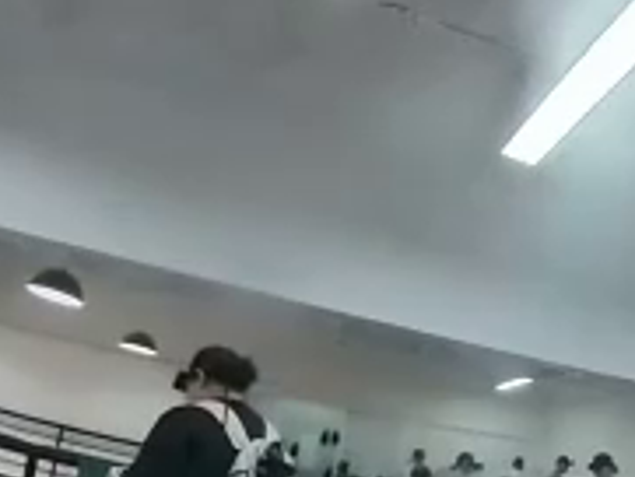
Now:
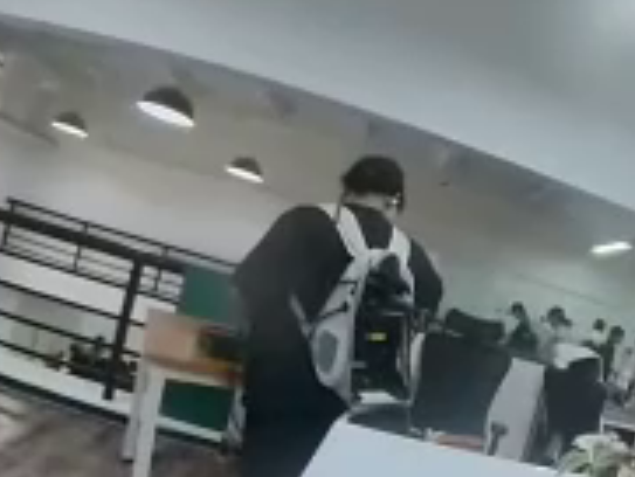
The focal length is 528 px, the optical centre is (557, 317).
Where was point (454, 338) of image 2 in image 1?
out of view
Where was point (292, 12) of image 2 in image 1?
[170, 198]
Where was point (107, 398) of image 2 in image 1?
out of view
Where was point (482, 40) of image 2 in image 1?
[353, 212]
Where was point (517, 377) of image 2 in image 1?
out of view
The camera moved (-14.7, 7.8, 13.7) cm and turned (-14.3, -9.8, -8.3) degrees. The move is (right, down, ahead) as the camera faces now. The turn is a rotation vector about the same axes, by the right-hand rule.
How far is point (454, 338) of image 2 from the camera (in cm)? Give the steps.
Same point in image 1: out of view, so can't triangulate
Depth by eye: about 303.4 cm
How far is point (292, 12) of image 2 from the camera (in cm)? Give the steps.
Same point in image 1: (170, 198)
Lens distortion: too large to triangulate
Depth by eye: about 278.7 cm
